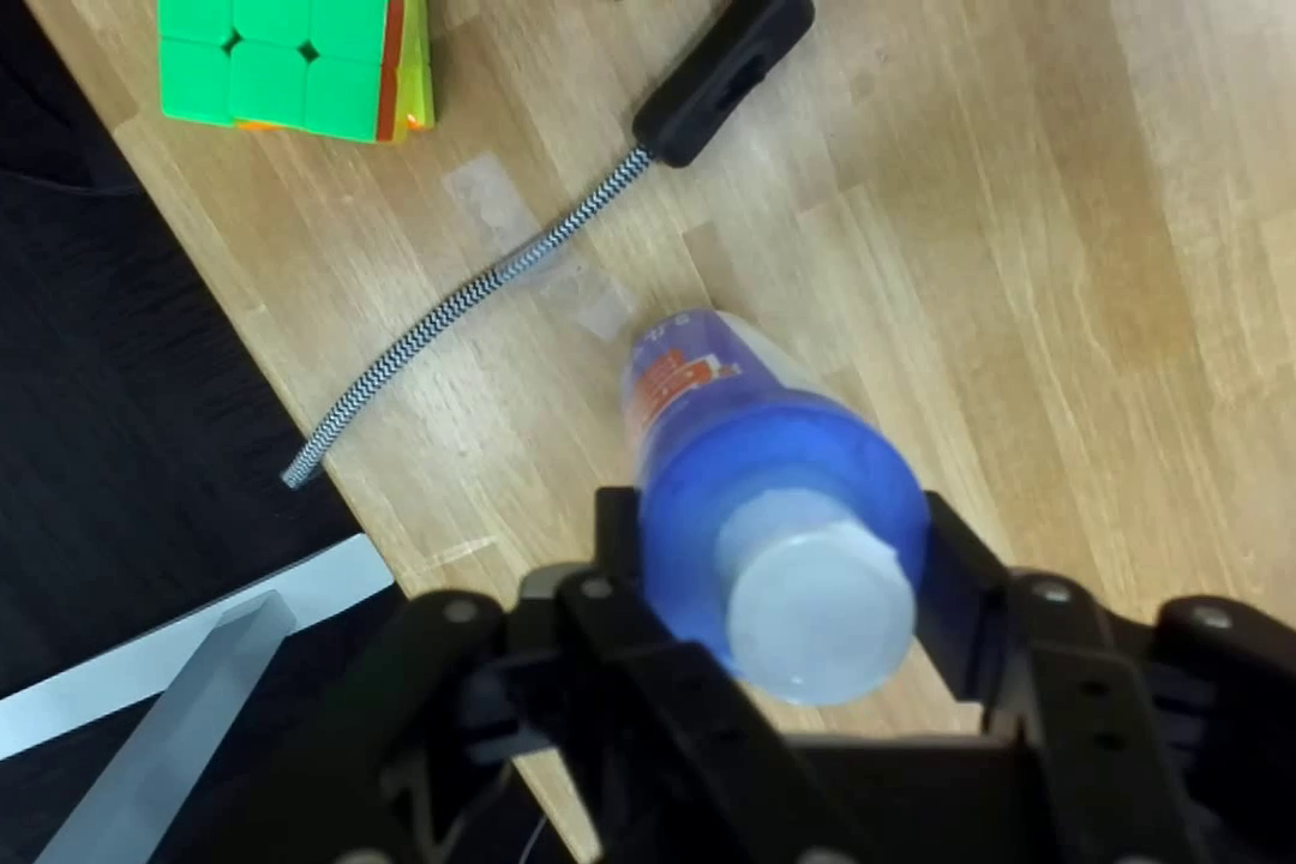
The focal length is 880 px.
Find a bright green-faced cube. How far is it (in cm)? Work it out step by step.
Location: (196, 64)
Opposite edges: (161, 82), (229, 82)
Size in pixels = 229 - 161 = 68 px
Actual size ~ 1.7 cm
Distance from the camera = focal length * actual size / size in pixels = 880 * 1.7 / 68 = 22.0 cm
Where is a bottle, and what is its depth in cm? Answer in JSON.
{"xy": [783, 496], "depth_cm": 14.1}
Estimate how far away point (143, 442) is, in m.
1.070
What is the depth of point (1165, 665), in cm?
11.7
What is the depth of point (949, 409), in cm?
30.3
